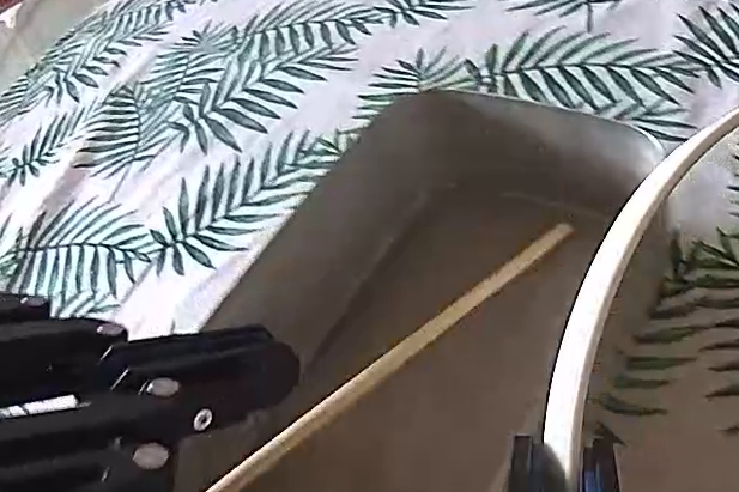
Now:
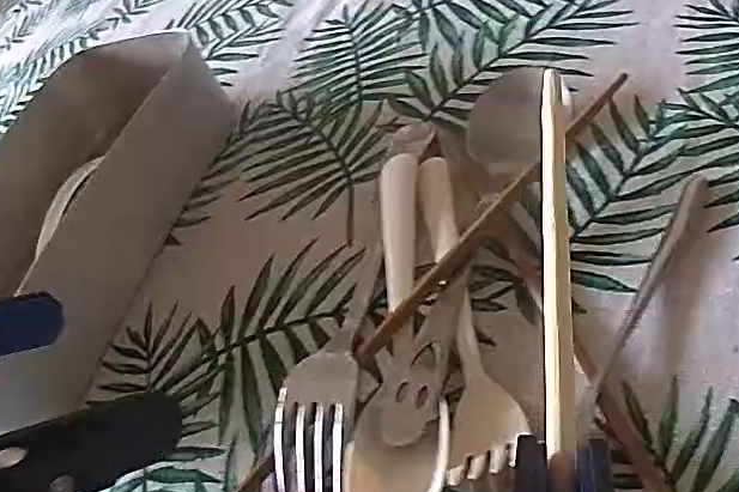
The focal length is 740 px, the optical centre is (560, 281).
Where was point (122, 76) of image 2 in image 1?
[489, 140]
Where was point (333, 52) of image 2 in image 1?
out of view
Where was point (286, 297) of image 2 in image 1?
out of view
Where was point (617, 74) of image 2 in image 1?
out of view
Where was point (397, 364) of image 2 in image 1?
out of view
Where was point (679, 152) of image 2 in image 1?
out of view
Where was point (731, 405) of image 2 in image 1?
out of view
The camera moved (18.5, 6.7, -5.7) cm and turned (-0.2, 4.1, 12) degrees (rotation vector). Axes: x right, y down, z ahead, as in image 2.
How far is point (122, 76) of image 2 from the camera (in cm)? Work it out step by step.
In image 1: (489, 140)
Lens distortion: too large to triangulate
Depth ≈ 35.3 cm
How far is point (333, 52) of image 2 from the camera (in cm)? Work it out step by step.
In image 1: out of view, so can't triangulate
Depth ≈ 36.9 cm
